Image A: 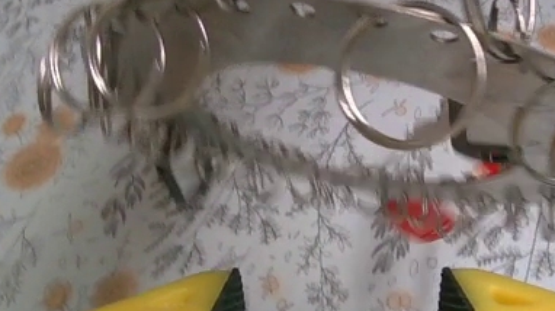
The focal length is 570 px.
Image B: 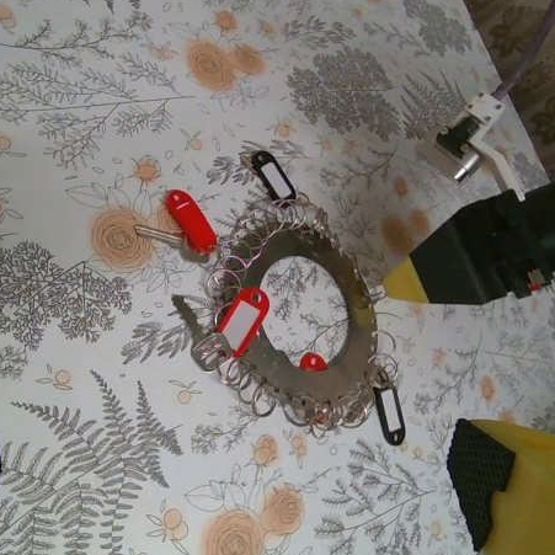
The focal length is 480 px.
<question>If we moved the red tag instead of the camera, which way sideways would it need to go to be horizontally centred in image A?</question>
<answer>left</answer>
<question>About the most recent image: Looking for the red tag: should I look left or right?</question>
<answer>left</answer>
